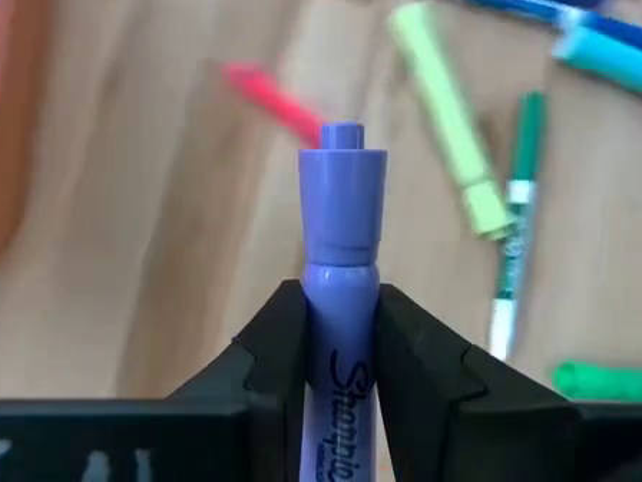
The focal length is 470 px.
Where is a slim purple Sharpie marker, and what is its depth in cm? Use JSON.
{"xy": [340, 253], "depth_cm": 8.9}
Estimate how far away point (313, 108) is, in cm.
23.5
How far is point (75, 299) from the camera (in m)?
0.22
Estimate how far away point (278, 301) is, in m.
0.09
